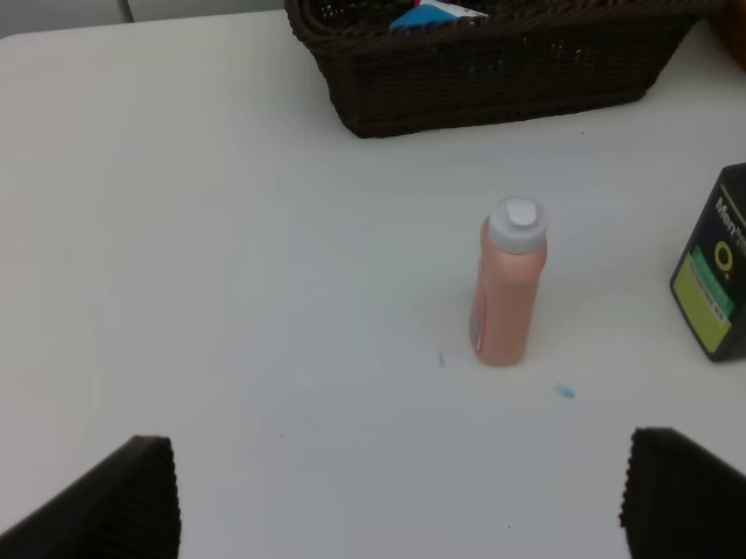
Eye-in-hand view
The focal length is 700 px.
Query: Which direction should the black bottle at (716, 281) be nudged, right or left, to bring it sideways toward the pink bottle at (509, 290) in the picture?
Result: left
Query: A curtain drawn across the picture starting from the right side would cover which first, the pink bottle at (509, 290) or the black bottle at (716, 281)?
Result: the black bottle
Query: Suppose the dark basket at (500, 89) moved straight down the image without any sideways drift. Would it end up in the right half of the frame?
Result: yes
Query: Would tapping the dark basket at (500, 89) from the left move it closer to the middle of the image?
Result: no
